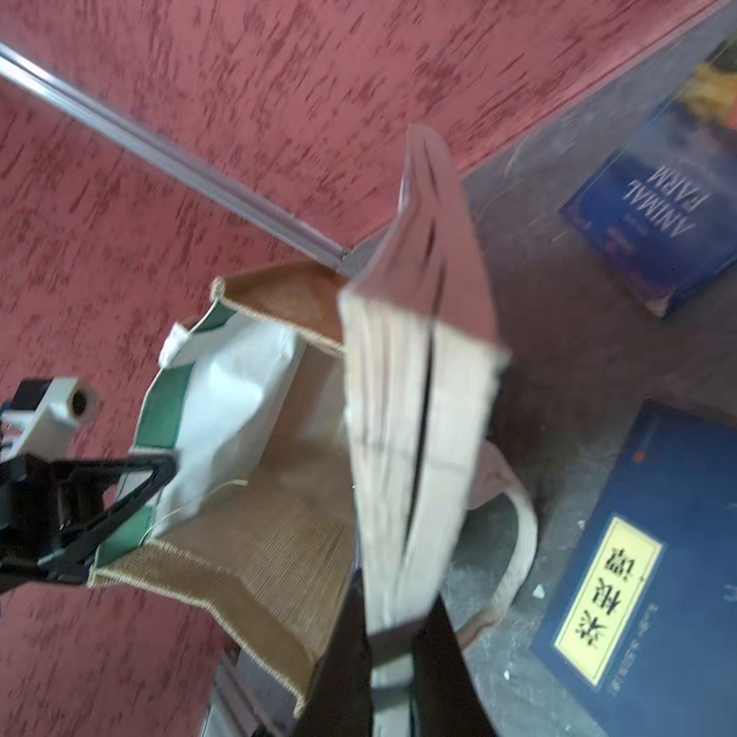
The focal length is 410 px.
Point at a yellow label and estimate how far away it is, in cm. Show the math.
Pixel: (608, 592)
Edge pixels: (575, 667), (639, 529)
Span in the image = √((639 - 575)² + (667 - 529)²) = 152 px
Physical span ≈ 9.5 cm
Depth = focal length · physical span / span in the image = 410 · 9.5 / 152 = 25.6 cm
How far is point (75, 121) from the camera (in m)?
0.669
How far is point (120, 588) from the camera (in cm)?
62.5
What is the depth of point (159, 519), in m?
0.305
